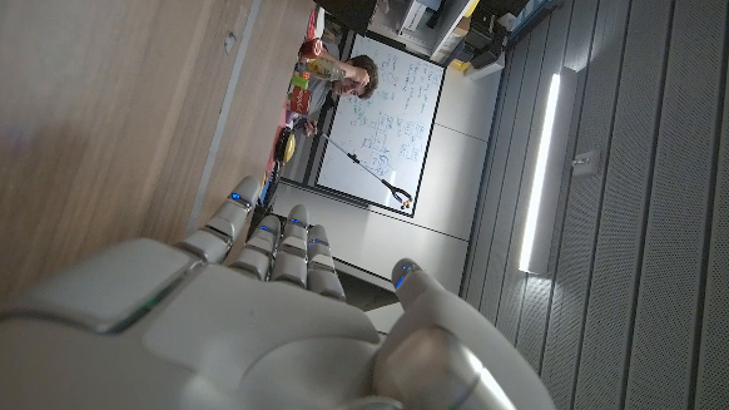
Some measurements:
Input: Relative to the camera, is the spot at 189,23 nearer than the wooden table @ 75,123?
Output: no
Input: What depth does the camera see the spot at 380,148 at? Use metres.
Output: Looks like 2.182 m.
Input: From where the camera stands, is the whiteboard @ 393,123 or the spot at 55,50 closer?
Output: That would be the spot at 55,50.
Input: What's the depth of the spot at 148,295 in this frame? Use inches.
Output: It's about 2.2 in away.
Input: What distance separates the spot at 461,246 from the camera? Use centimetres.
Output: Approximately 252.9 cm.
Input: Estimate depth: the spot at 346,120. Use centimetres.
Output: That's 214.6 cm.
